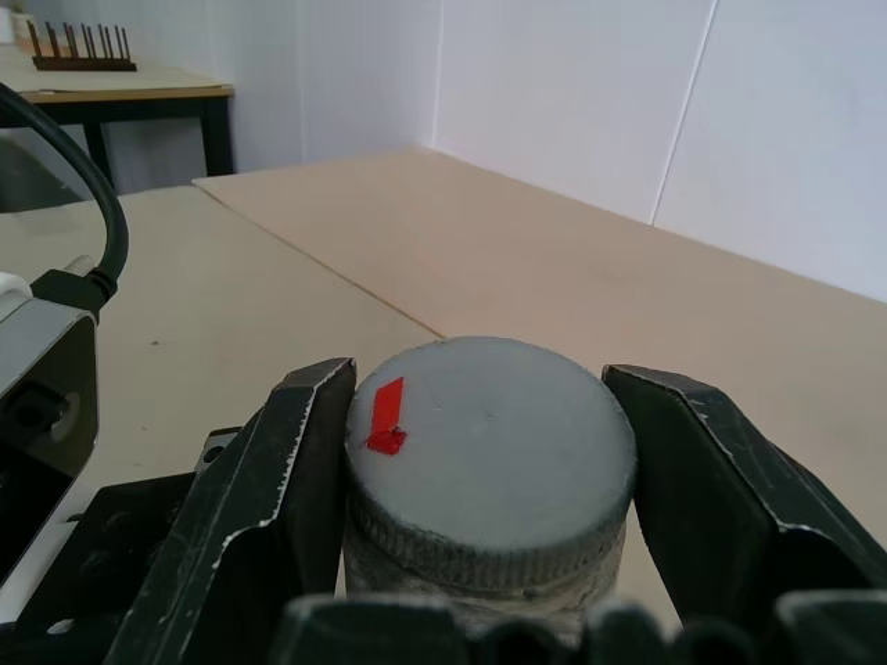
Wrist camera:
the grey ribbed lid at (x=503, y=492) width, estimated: 4 cm
